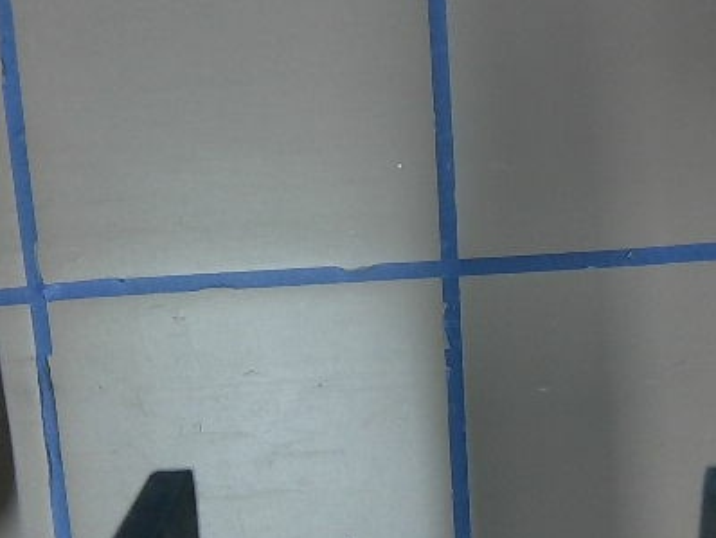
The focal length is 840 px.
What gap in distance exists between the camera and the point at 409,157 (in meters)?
0.475

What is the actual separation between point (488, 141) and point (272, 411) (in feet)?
0.657

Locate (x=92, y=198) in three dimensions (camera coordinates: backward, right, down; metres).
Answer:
(-0.490, -0.152, -0.040)

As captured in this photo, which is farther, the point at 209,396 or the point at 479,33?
the point at 209,396

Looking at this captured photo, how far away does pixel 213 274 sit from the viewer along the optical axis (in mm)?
490

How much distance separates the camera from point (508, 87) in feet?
1.531

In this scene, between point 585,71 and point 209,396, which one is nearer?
point 585,71

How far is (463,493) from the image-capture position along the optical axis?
495 millimetres

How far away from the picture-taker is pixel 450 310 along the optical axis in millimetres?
483

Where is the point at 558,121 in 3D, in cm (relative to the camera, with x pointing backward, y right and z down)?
(-46.7, 11.2, -8.2)

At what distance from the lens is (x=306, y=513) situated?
0.504m

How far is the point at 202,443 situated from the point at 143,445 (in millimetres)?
36

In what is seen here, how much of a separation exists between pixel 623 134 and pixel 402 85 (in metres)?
0.126

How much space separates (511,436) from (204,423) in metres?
0.182

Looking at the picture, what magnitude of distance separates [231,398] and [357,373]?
0.250ft

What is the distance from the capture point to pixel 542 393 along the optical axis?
0.485 meters

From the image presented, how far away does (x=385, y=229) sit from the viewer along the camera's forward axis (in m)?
0.481

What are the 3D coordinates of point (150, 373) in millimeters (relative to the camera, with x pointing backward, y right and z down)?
(-500, -122, 62)

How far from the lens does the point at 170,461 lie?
0.506 metres

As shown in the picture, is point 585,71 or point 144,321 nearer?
point 585,71

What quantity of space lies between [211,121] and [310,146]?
0.058 m
